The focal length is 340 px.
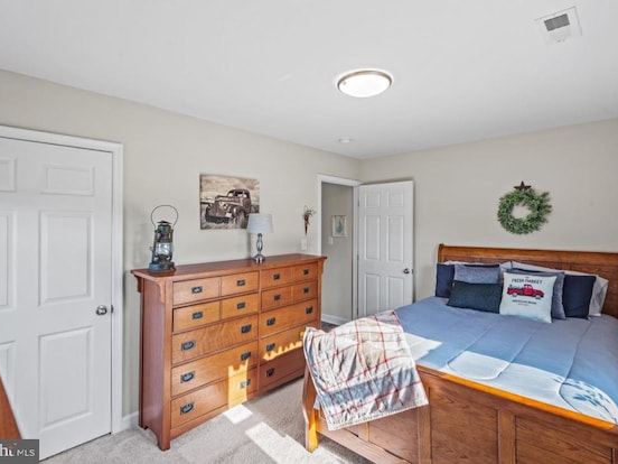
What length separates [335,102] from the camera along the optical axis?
2.65m

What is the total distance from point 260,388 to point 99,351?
1267 millimetres

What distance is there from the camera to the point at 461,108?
8.93 feet

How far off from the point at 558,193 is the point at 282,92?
282 cm

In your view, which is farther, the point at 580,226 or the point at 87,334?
the point at 580,226

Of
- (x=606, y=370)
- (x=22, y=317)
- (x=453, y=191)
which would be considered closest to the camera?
(x=606, y=370)

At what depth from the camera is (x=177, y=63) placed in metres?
2.06

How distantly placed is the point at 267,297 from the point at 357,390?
126cm

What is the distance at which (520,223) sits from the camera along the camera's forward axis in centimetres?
341

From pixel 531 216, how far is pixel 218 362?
3251mm

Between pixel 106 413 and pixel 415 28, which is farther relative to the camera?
pixel 106 413

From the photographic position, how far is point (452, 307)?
3.11 meters

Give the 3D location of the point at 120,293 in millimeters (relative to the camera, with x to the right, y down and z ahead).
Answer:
(-1406, 456, 2580)

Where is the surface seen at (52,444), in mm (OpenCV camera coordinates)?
(-1692, 1401, 2297)

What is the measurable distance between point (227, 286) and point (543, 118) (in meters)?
3.11

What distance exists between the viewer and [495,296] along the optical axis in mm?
2960

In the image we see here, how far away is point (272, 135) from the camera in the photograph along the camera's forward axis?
3585 mm

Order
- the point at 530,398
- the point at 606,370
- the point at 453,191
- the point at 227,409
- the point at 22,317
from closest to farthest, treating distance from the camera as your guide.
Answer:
the point at 530,398
the point at 606,370
the point at 22,317
the point at 227,409
the point at 453,191

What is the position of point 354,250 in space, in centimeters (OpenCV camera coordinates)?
(66, 27, 486)

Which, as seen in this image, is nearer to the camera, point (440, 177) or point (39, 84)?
point (39, 84)

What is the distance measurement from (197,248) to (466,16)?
2.55m

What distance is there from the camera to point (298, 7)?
5.00 ft

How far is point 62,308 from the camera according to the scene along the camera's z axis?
2367 mm
